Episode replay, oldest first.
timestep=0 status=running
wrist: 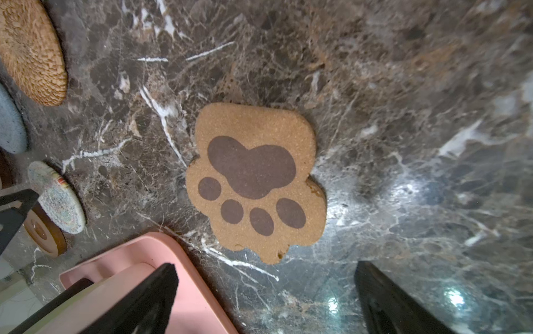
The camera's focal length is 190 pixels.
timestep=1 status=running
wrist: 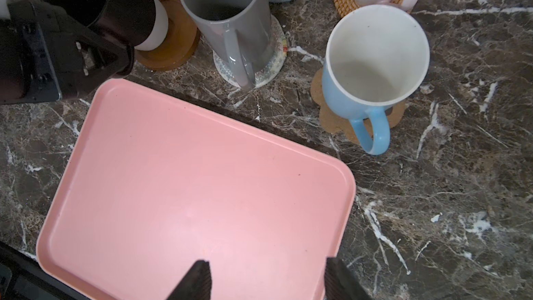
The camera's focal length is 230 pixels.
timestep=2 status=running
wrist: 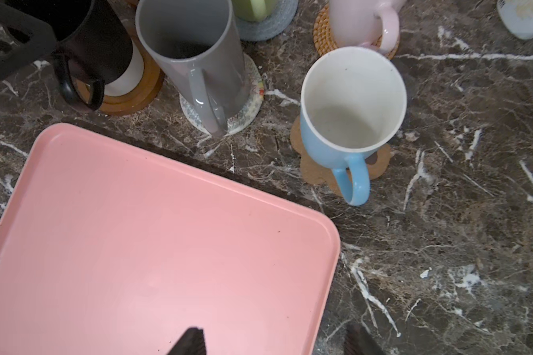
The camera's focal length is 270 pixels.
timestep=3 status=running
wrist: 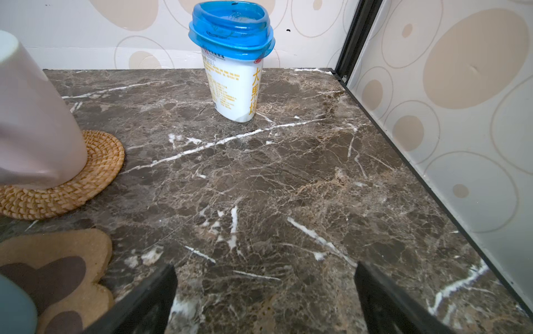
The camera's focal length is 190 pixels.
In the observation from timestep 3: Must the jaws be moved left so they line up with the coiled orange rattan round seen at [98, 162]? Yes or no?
yes
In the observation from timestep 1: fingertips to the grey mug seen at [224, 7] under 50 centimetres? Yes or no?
yes
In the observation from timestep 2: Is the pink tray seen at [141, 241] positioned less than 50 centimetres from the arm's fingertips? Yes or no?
yes
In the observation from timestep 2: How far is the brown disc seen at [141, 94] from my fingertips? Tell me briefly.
approx 32.8 centimetres
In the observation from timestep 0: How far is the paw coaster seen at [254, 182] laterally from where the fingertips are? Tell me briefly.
Best guess: 1.0 centimetres to the left.
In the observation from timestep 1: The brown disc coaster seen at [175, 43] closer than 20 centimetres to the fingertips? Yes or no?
no
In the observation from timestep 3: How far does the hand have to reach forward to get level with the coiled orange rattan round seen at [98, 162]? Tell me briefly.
11.8 centimetres from the fingertips.
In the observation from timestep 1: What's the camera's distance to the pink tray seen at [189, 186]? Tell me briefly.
31.2 centimetres.
